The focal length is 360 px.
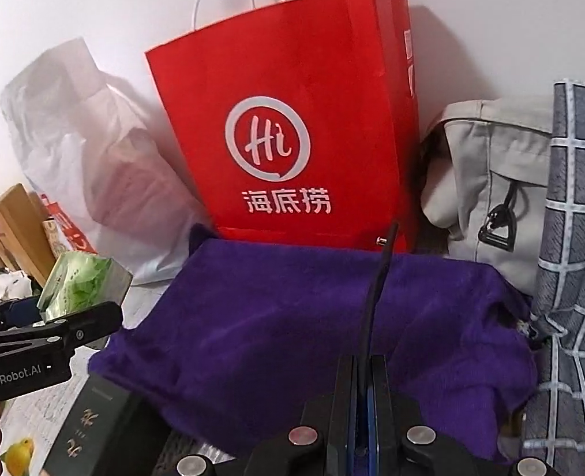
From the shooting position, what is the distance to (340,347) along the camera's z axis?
0.301 metres

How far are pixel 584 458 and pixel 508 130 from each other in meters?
0.251

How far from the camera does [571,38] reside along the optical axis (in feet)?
0.767

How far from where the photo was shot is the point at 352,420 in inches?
3.16

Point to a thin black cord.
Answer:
(368, 316)

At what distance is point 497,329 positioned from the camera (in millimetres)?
225

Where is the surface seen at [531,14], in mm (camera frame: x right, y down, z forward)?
(216, -233, 241)

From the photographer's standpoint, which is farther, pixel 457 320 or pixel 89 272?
pixel 457 320

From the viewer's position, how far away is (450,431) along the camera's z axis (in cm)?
19.1

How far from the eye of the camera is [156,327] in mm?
352

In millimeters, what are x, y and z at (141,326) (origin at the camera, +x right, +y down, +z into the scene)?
(-165, 88, 349)

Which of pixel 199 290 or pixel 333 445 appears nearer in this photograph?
pixel 333 445

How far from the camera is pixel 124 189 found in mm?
377

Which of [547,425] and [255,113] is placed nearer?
[547,425]

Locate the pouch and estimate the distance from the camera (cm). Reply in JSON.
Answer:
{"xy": [297, 332], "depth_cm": 32.8}

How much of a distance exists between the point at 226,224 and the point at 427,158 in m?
0.234

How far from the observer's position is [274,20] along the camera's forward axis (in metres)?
0.244

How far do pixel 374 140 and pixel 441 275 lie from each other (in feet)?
0.449

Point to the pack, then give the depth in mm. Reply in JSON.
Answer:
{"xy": [83, 280], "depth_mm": 183}

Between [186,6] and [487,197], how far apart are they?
421 mm
